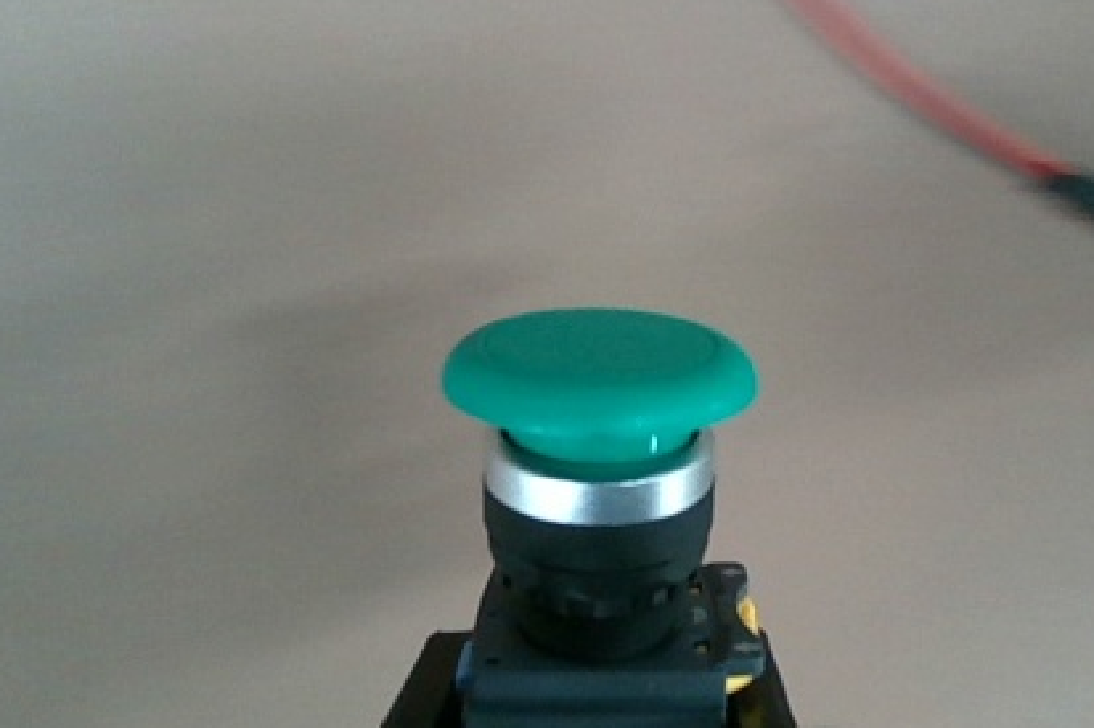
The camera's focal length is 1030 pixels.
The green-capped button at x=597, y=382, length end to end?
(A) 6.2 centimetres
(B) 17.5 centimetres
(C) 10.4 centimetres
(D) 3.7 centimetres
D
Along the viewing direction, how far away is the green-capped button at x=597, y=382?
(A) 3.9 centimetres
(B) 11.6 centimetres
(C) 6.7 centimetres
B
